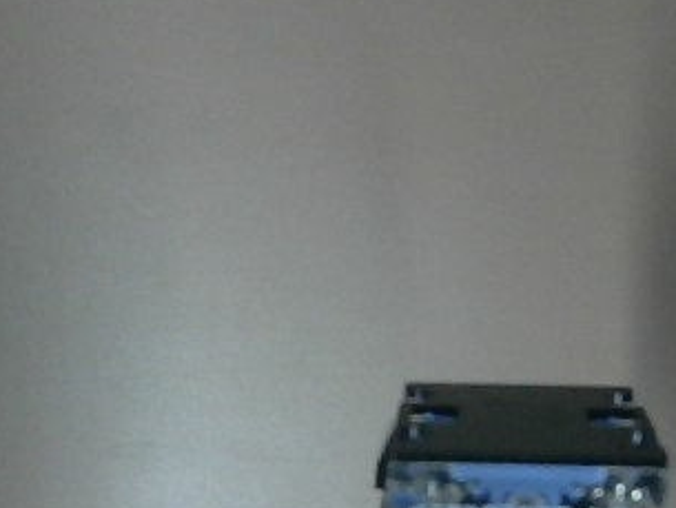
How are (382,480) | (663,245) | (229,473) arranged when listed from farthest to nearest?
(229,473) > (663,245) > (382,480)

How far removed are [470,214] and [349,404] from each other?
0.177 ft

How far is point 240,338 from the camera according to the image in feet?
0.818

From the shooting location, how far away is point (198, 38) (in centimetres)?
24.5

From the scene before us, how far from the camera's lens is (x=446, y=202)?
238 mm

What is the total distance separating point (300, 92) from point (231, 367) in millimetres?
67

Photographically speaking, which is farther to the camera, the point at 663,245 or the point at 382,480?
the point at 663,245

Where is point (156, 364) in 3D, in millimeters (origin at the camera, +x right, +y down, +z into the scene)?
(-44, 27, 254)

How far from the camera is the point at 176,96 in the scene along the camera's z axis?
0.247 m

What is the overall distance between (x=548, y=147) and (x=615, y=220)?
22 millimetres

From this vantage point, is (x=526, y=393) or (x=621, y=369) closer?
(x=526, y=393)

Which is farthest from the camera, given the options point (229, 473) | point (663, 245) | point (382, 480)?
point (229, 473)

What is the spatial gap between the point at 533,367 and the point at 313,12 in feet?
0.312

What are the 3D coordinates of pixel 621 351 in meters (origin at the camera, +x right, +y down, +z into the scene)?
(0.066, 0.022, 0.234)

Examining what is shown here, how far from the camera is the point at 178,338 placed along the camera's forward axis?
0.827ft

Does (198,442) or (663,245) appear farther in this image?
(198,442)

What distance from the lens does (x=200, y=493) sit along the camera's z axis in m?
0.255

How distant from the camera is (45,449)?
10.26 inches

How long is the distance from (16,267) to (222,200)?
5.4cm

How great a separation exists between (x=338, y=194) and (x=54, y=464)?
0.326ft

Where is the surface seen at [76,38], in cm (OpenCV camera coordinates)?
(-6.0, -4.9, 25.0)

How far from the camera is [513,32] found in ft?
0.762

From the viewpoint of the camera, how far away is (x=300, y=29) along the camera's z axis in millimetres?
240
